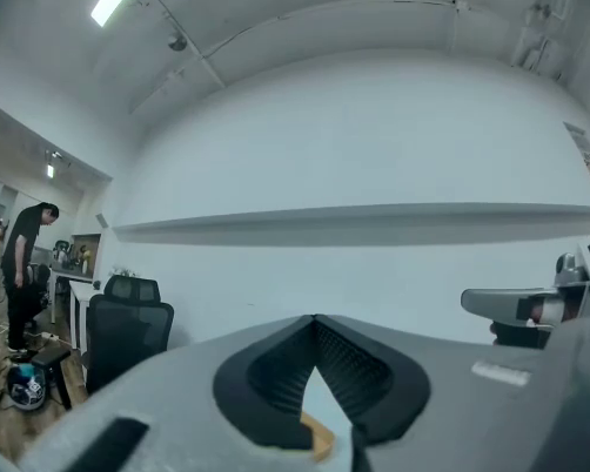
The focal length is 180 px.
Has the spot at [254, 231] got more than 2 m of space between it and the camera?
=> no
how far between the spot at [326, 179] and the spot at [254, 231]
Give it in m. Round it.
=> 0.54 m
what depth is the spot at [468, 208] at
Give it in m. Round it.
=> 0.62 m
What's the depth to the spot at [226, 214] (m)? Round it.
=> 1.00 m
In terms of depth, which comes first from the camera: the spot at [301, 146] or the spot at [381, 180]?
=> the spot at [381, 180]
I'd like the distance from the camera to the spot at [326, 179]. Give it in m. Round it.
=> 0.84 m
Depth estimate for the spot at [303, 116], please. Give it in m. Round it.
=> 1.02 m
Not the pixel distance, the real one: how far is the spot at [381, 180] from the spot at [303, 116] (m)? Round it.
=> 0.68 m
